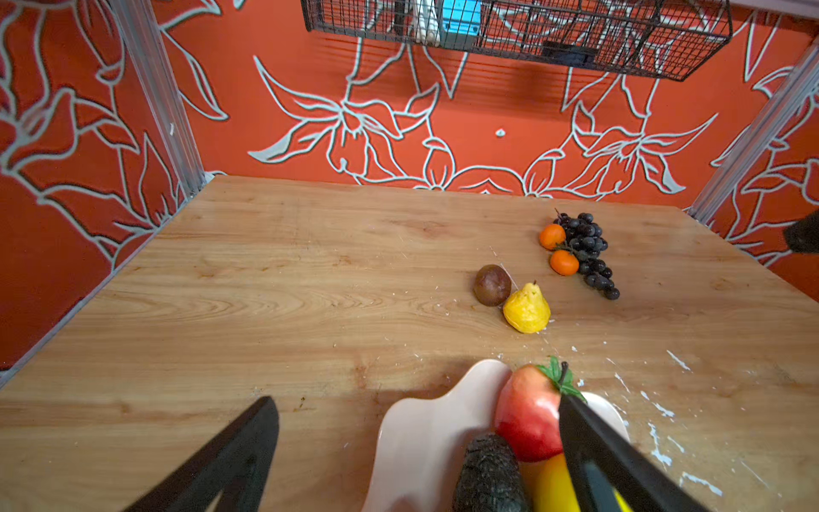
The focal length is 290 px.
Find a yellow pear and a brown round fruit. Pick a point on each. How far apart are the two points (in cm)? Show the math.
Yellow pear: pixel (527, 312), depth: about 35.5 cm
Brown round fruit: pixel (493, 283), depth: about 38.4 cm
Gap across the image: about 4.5 cm
Depth gap = 38.4 - 35.5 = 2.9 cm
Straight-line distance = sqrt(gap across the image^2 + depth gap^2) = sqrt(4.5^2 + 2.9^2) = 5.4 cm
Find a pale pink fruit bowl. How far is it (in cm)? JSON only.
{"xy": [428, 431], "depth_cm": 23.6}
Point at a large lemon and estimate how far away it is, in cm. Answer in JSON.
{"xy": [550, 482], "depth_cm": 19.4}
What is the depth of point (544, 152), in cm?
63.8
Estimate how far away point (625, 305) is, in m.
0.44
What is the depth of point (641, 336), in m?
0.40
